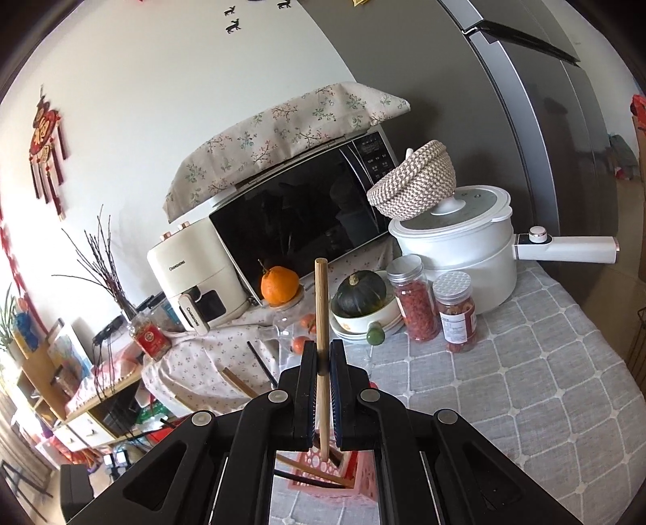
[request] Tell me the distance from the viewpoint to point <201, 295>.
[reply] It's about 59.3 centimetres away.
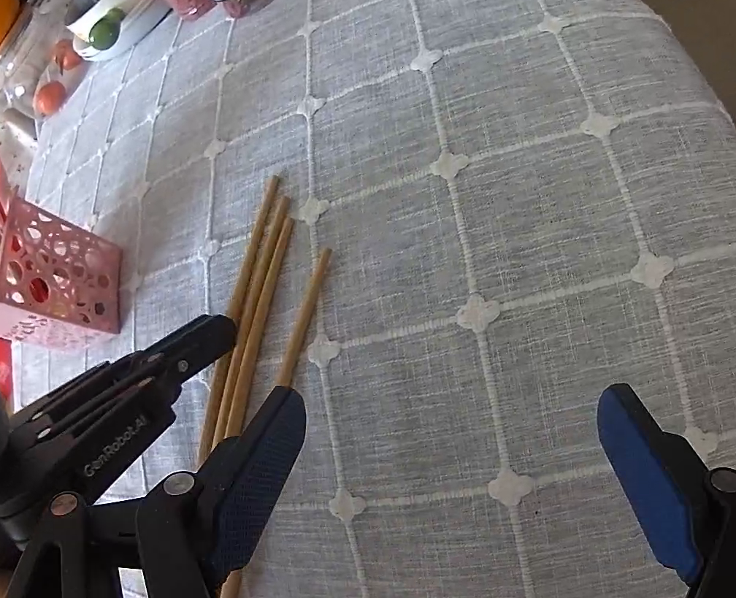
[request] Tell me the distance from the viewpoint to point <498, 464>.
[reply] It's about 15.7 centimetres away.
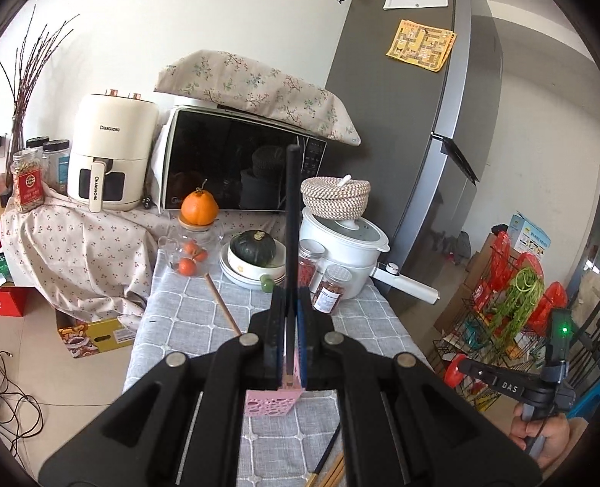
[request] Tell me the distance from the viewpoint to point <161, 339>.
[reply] It's about 32.5 centimetres away.
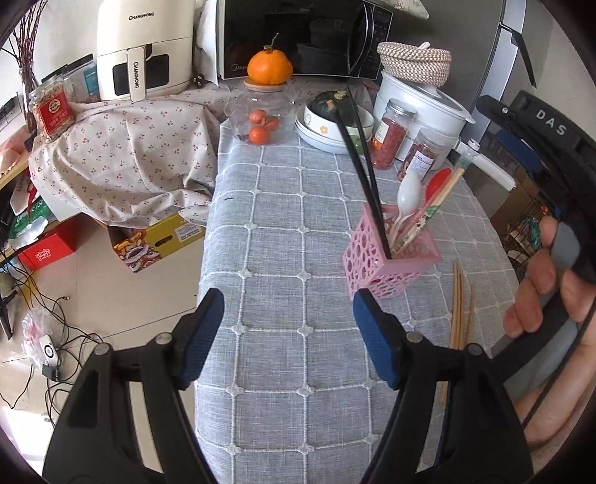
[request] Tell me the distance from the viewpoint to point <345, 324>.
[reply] It's about 24.5 centimetres away.
